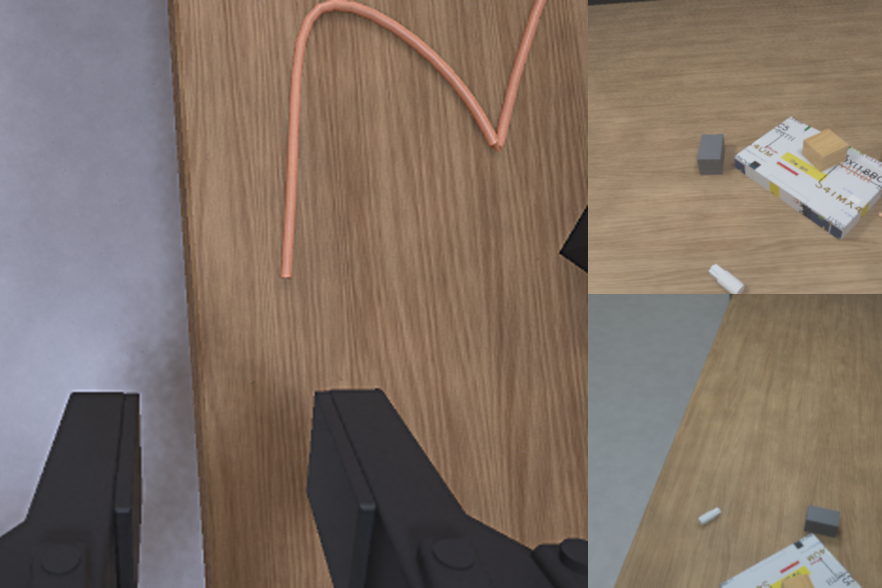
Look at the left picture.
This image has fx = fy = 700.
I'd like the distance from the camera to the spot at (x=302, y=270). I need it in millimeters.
The depth is 327 mm.
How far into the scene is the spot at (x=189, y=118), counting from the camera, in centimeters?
Approximately 32.1 cm.
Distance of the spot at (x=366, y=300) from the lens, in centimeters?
It's about 33.3 cm away.
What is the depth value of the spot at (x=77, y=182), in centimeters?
About 103.2 cm.
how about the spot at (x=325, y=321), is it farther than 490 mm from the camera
no
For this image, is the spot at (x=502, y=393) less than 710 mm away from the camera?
yes
